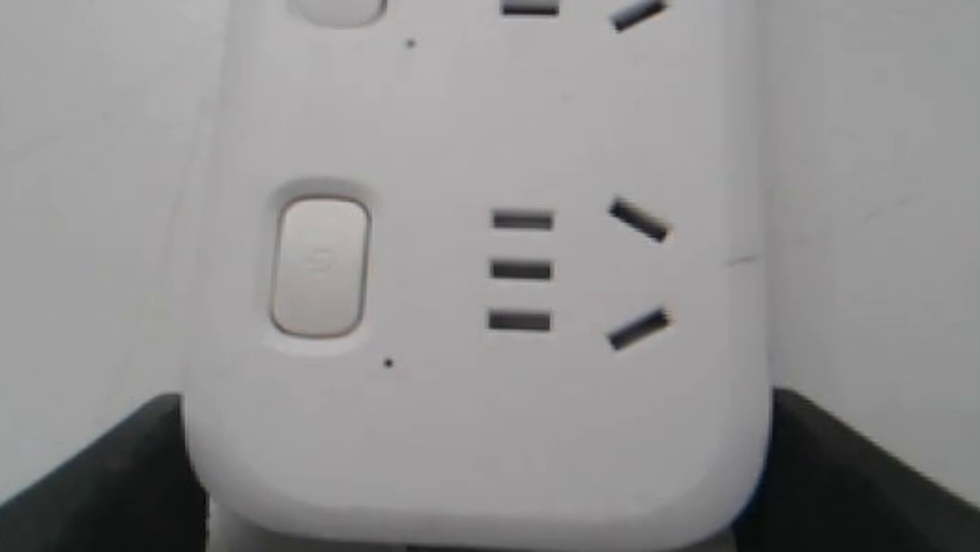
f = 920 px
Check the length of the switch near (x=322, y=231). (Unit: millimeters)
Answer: Judging from the image, the switch near (x=322, y=231) is about 15 mm long.
